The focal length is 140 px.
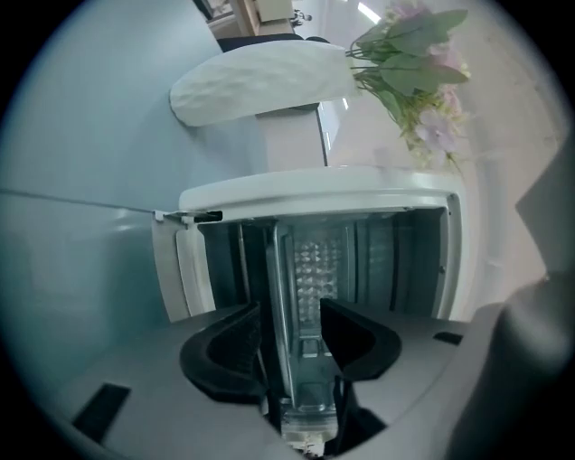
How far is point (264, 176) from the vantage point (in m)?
0.08

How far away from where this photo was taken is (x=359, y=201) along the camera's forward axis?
0.08 metres

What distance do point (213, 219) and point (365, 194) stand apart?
0.346 ft

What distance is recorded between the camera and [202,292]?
3.86 inches

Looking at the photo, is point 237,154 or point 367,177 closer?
point 367,177

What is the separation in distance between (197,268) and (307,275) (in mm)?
267

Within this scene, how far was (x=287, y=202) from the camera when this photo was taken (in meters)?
0.09

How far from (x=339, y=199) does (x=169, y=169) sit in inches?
6.03

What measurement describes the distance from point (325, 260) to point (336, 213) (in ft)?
0.79

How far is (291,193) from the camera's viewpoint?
3.21 inches

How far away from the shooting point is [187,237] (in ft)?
0.30

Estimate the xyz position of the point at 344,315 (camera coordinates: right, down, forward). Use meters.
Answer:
(0.030, 0.045, 0.062)

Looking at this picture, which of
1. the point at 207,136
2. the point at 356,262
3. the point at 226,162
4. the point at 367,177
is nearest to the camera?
the point at 367,177

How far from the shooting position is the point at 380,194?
7.8 cm

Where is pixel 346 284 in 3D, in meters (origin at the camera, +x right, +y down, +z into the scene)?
(0.146, 0.133, 0.308)

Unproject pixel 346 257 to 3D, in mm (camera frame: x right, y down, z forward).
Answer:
(141, 64, 307)

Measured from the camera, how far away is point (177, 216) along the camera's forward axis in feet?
0.27

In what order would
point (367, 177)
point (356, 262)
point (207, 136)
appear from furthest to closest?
point (356, 262) → point (207, 136) → point (367, 177)

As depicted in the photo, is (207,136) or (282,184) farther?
(207,136)

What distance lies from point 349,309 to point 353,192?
69 millimetres

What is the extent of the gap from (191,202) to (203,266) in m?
0.05

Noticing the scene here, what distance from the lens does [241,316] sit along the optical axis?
0.213 ft

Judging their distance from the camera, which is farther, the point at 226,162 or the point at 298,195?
the point at 226,162
